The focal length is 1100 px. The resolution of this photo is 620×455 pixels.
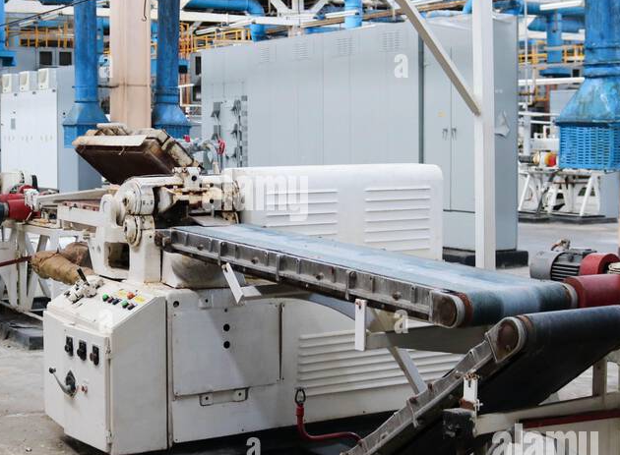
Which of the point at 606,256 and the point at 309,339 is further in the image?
the point at 309,339

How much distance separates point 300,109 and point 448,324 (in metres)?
9.09

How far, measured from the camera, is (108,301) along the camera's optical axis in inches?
178

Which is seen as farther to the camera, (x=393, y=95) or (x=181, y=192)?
(x=393, y=95)

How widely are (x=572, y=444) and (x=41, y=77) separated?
11.1 metres

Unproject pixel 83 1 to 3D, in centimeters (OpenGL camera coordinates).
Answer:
(-216, 216, -1042)

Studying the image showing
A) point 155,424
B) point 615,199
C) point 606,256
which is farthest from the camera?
point 615,199

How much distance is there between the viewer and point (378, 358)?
15.7 feet

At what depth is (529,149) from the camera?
1528 centimetres

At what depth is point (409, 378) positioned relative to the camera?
4237mm

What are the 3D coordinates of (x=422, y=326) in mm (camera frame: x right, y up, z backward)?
(368, -326, -3623)

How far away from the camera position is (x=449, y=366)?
492 cm

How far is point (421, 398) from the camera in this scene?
10.3 feet

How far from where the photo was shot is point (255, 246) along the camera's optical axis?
3.87 m

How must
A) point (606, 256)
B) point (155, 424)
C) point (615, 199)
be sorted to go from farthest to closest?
1. point (615, 199)
2. point (155, 424)
3. point (606, 256)

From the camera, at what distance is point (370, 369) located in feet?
15.6

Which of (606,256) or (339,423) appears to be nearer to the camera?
(606,256)

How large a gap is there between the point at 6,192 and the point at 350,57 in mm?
4508

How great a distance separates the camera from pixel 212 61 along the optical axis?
45.2 ft

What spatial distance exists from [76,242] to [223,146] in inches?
268

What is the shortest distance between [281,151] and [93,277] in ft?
25.3

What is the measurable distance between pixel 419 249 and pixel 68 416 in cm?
168

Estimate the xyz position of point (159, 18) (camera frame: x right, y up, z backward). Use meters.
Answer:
(-1.45, 2.02, -10.58)
